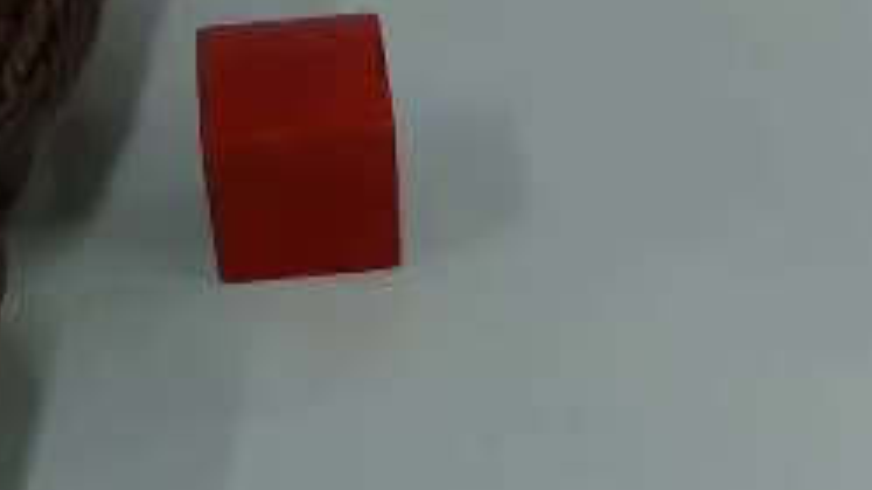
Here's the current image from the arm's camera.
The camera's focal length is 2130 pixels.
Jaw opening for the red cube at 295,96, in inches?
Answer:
1.9 in
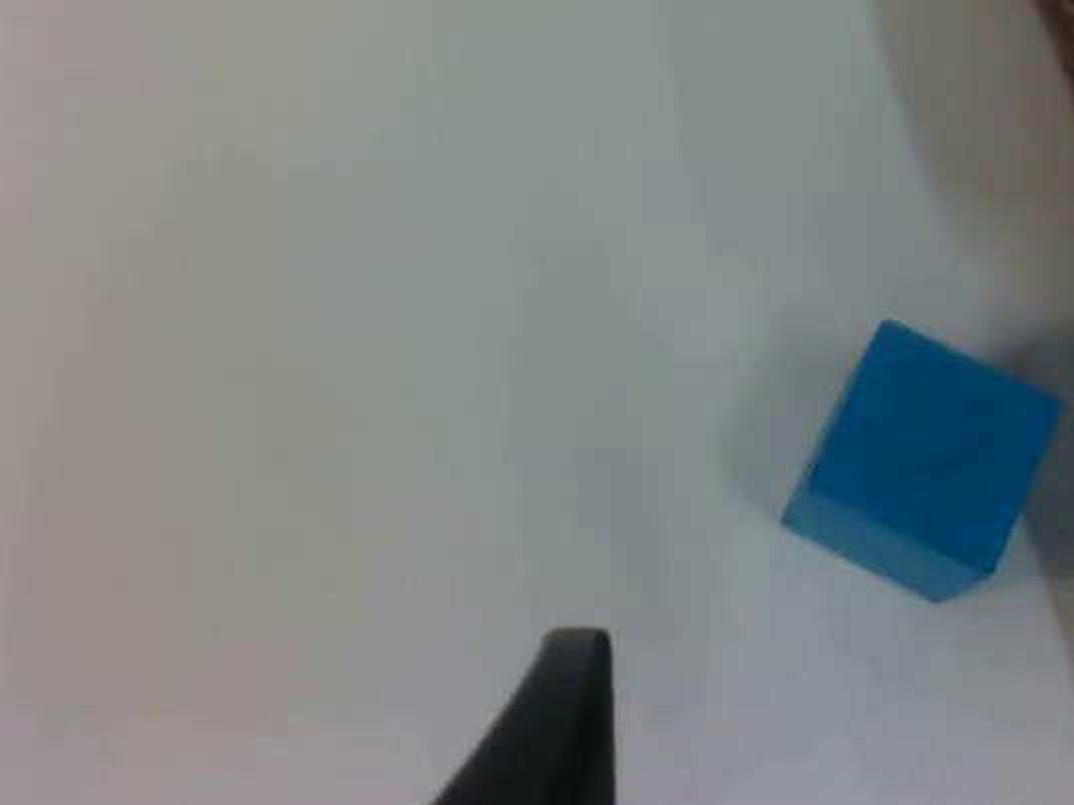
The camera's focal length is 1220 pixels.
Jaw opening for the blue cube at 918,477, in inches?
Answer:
1.9 in
